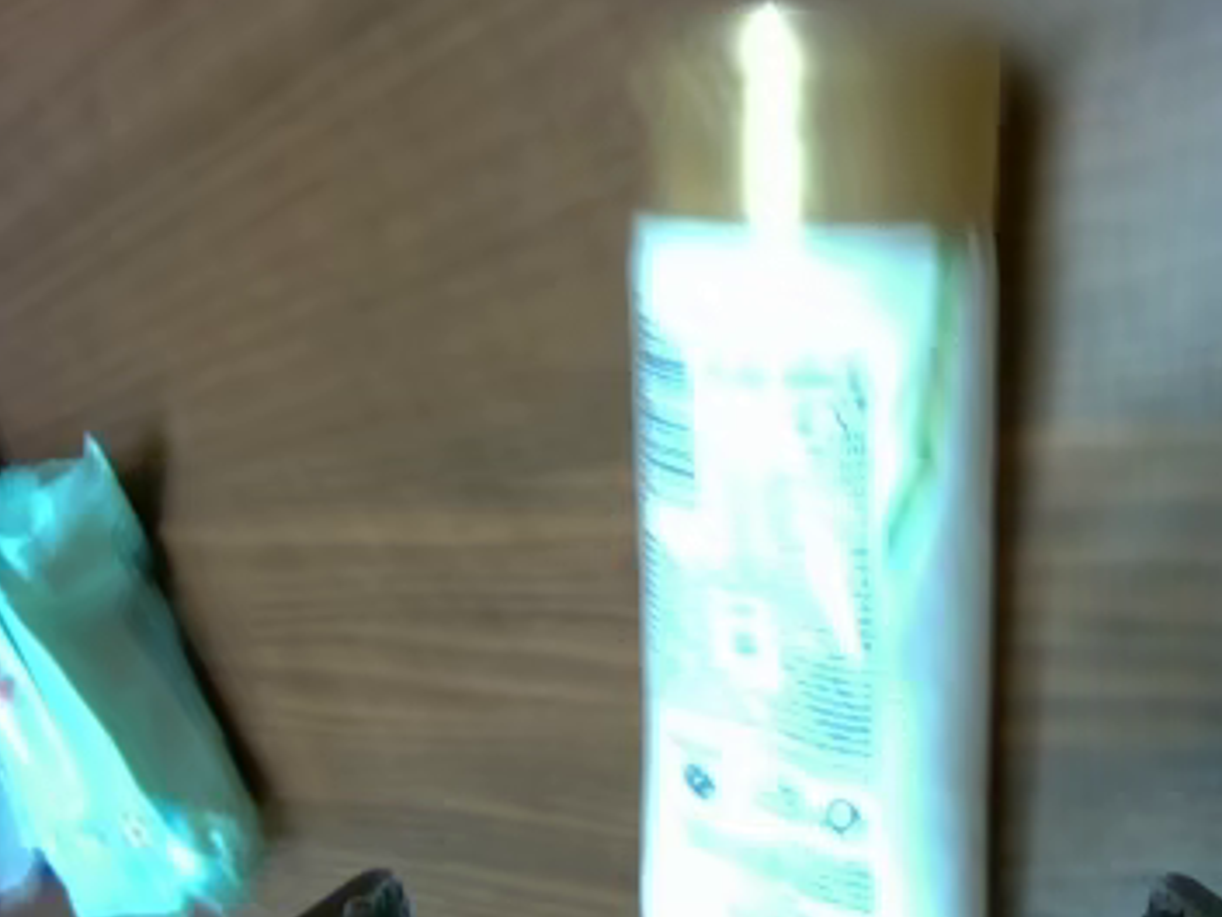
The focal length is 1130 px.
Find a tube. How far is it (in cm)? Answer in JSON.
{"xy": [814, 244], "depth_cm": 14.4}
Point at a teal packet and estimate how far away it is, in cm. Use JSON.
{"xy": [133, 804], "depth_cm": 26.3}
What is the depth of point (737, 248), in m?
0.147
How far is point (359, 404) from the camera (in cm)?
24.0
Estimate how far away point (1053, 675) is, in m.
0.179
